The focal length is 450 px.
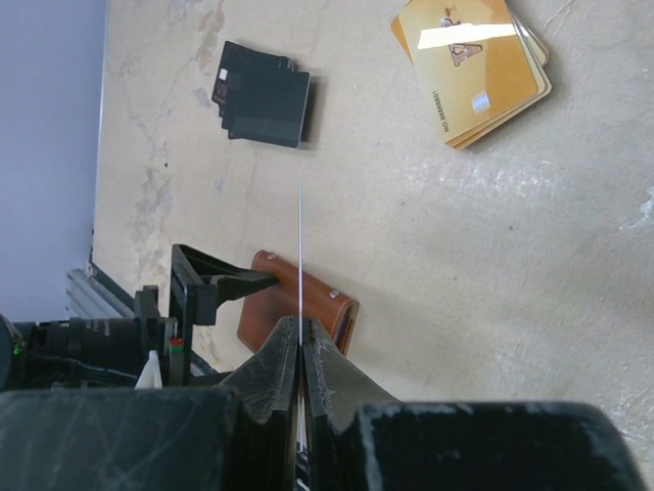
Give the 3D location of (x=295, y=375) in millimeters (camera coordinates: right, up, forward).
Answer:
(-7, -27, 92)

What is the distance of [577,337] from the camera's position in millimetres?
213

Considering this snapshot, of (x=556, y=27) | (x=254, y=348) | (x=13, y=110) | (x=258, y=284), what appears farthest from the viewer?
(x=13, y=110)

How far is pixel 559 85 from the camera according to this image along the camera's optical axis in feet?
0.709

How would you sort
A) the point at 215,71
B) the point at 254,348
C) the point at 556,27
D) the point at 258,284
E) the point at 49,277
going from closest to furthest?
1. the point at 556,27
2. the point at 258,284
3. the point at 254,348
4. the point at 215,71
5. the point at 49,277

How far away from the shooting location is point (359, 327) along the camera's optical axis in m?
0.306

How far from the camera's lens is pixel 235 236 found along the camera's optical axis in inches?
15.99

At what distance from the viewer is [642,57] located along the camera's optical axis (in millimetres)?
194

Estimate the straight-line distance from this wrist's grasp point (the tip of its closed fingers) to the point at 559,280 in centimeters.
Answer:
14.0

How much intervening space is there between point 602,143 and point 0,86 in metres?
0.744

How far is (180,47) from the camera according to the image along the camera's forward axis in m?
0.468

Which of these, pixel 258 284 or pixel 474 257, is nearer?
pixel 474 257

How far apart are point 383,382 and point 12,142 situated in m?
0.661

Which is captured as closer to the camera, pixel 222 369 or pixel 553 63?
pixel 553 63

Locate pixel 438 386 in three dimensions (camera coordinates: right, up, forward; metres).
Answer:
(0.066, -0.083, 0.265)

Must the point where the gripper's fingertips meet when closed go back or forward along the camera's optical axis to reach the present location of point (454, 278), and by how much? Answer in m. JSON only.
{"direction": "forward", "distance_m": 0.108}

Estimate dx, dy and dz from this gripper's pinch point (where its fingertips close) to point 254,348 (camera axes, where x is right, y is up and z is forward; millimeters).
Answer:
(-50, -55, 210)

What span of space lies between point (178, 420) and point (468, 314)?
238mm

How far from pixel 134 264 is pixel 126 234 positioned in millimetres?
46

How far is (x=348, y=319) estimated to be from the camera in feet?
1.004

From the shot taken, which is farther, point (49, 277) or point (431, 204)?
point (49, 277)

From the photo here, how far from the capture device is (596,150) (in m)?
0.206

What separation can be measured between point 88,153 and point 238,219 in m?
0.465

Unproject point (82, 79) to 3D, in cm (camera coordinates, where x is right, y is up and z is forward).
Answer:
(-38.9, 26.3, 68.5)

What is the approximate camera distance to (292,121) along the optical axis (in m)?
0.328

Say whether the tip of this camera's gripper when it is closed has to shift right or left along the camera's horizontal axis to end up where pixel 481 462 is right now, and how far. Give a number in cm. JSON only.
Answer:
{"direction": "right", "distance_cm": 1.9}

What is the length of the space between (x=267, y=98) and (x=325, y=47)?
6.0cm
